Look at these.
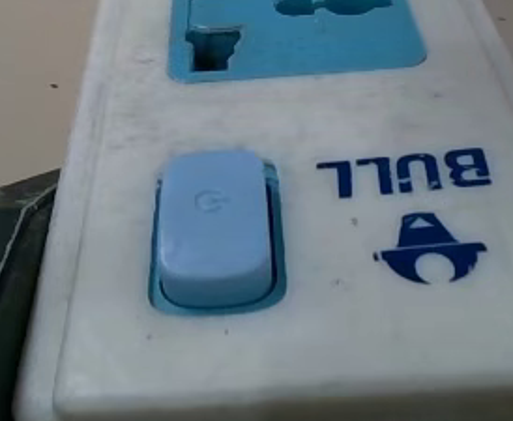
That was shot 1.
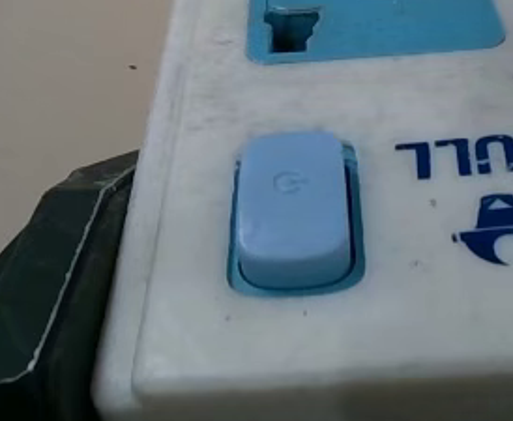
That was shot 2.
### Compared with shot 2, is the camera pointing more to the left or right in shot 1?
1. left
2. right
2. right

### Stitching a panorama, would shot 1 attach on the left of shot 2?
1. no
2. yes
1. no

